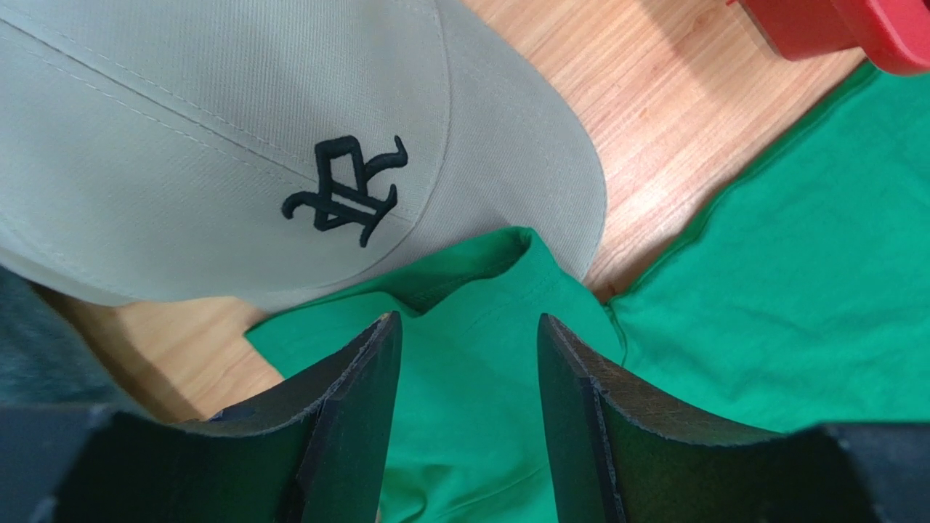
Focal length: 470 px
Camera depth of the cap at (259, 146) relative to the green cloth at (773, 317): closer.
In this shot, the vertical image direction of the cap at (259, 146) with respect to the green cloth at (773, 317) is up.
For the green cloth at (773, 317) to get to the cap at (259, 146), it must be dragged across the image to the left.
